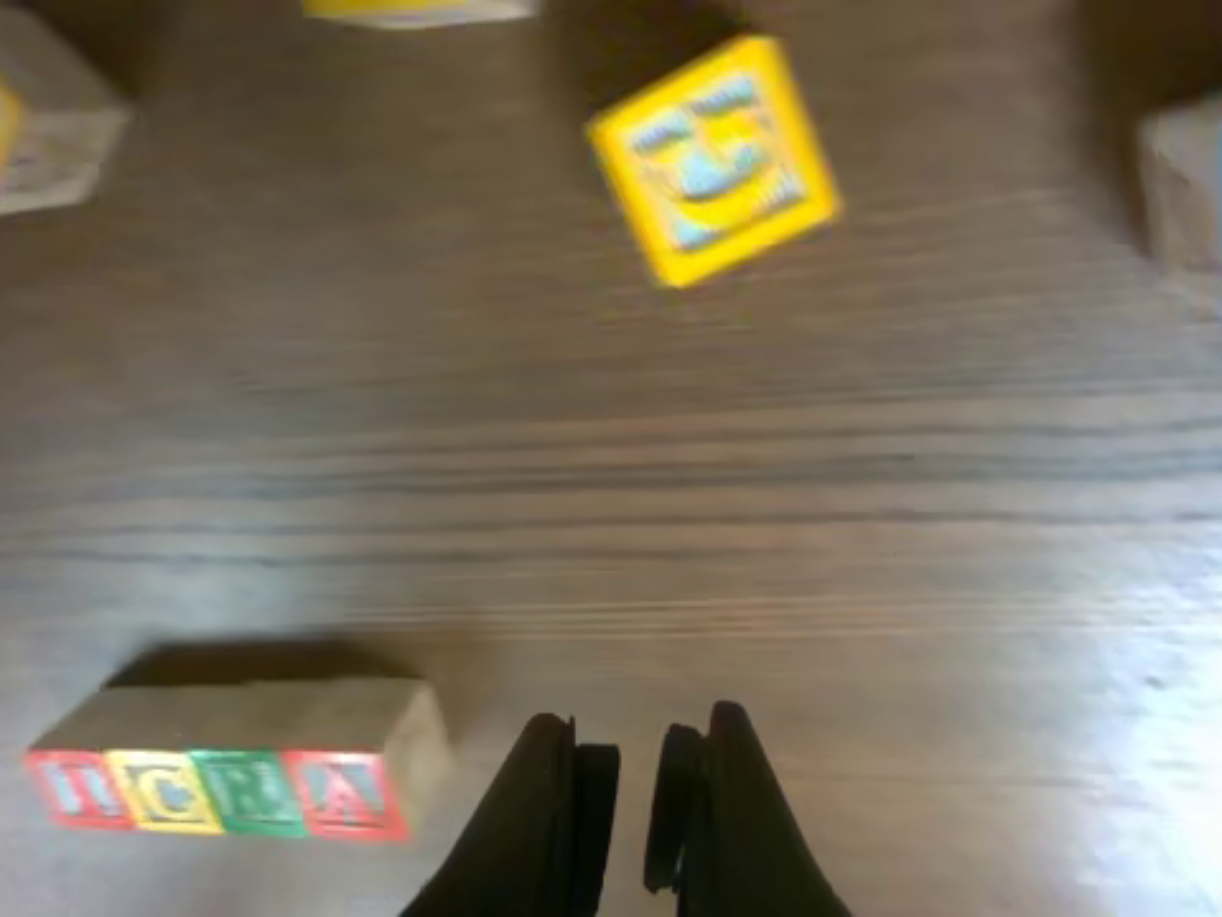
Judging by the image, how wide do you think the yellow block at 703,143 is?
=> The yellow block at 703,143: about 3.3 cm.
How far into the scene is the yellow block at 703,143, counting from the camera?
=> It's about 13.4 cm away.
